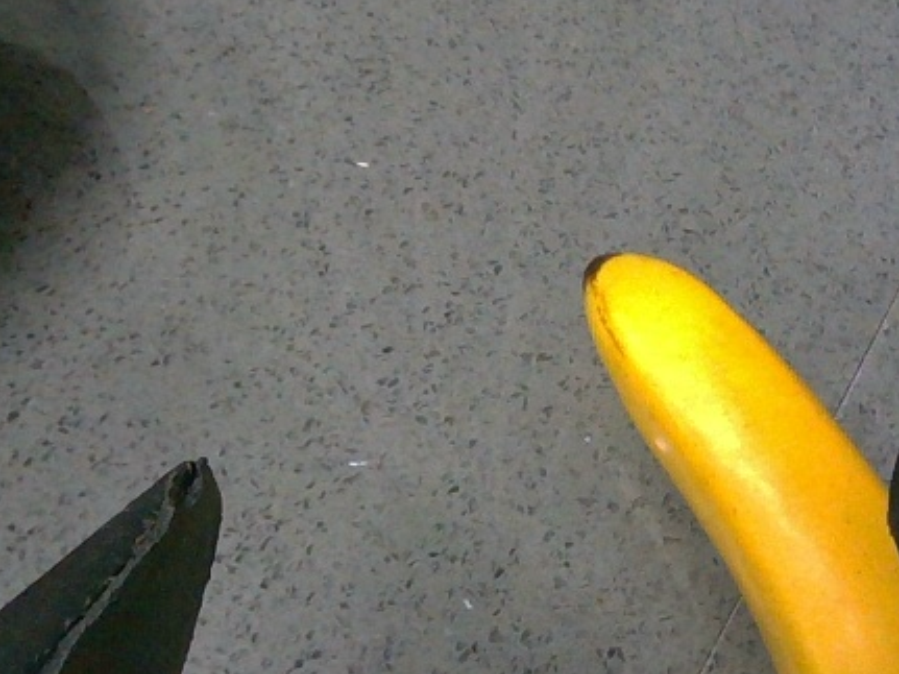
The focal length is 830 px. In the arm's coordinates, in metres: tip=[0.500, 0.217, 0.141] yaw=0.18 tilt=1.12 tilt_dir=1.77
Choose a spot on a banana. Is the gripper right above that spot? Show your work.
Banana: at (783, 493)
Going straight down, the gripper lands at: (504, 645)
Offset right in the picture ≈ 0.055 m
Offset up in the picture ≈ 0.022 m
Picture right, in the arm's axes = (cos(yaw), sin(yaw)) = (cos(0.18), sin(0.18)) = (0.984, 0.179)
Picture up, in the arm's axes = (-sin(yaw), cos(yaw)) = (-0.179, 0.984)
Move = offset right × picture right + offset up × picture up = 0.055 × (0.984, 0.179) + 0.022 × (-0.179, 0.984) = (0.050, 0.031) m
Goal = tip + move = (0.500, 0.217) + (0.050, 0.031) = (0.550, 0.248) m
Length of the move = √(0.050² + 0.031²) = 0.059 m
Lined up (within 0.02 m)? 0.059 ≥ 0.02, so no
